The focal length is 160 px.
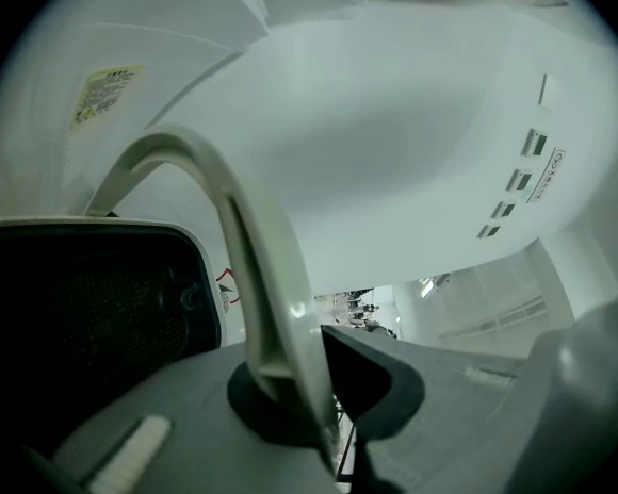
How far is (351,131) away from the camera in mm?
243

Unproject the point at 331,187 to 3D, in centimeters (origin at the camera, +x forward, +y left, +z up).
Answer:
(34.6, -5.1, 13.3)

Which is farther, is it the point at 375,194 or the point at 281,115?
the point at 375,194

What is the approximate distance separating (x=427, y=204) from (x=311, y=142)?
13.70 inches

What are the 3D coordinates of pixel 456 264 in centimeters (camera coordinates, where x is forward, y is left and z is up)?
(68.4, -80.4, -9.9)

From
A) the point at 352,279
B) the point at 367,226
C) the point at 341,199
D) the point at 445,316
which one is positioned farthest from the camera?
the point at 445,316

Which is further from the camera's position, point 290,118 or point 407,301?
point 407,301

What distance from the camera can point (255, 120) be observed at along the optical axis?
22.8 cm

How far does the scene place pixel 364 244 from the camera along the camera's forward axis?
52.5cm

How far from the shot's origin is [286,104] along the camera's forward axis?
8.20 inches

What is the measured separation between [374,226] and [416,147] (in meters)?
0.241

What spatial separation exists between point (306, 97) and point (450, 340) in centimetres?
569.7

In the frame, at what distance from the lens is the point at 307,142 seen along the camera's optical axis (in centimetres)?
26.2

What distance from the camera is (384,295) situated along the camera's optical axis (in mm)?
4386

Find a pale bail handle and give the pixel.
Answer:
(238,237)

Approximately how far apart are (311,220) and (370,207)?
0.159m

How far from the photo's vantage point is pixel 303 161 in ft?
0.966

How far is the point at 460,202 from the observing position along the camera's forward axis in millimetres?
352
